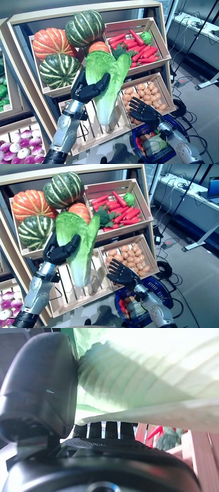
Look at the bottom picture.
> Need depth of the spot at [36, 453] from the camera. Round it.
Roughly 2 inches from the viewpoint.
